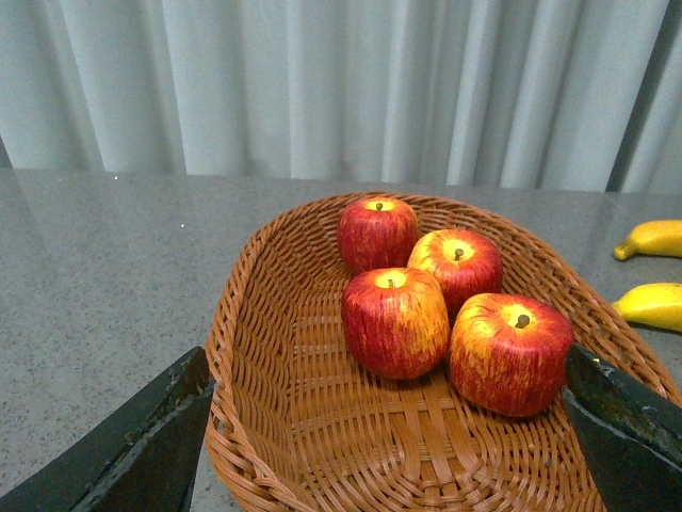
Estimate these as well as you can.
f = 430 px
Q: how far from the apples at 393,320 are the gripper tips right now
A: ~15 cm
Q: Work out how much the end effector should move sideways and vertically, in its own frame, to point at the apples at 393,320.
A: 2 cm right and 8 cm down
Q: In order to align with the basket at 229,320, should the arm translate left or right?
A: Left
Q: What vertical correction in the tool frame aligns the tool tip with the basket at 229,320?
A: 8 cm down
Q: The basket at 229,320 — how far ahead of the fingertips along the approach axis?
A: ~12 cm
